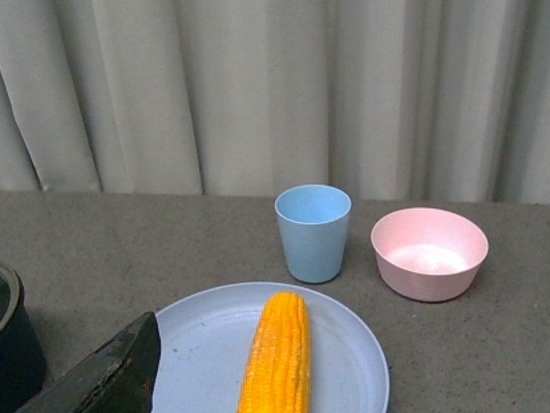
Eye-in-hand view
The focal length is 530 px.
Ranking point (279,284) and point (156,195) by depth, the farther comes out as point (156,195).
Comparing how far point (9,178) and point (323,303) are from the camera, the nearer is point (323,303).
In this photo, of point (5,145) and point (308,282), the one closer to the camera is point (308,282).
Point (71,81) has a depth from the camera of 683 millimetres.
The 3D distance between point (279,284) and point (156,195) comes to 299 millimetres.
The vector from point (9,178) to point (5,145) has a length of 54 millimetres.
